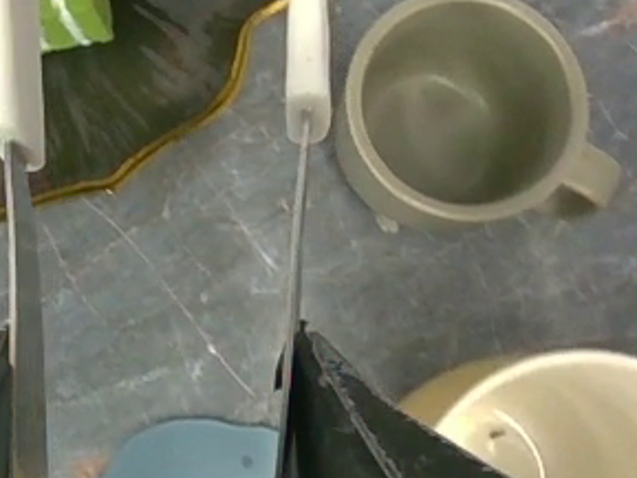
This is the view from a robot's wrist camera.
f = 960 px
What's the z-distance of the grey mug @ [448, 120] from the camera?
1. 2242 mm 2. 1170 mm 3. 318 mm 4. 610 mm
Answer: 3
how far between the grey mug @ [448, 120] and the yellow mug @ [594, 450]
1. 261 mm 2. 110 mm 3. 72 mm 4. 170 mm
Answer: 2
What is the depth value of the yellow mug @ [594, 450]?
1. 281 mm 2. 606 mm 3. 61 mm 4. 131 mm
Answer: 1
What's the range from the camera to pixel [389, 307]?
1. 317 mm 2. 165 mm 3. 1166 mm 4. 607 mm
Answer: 1
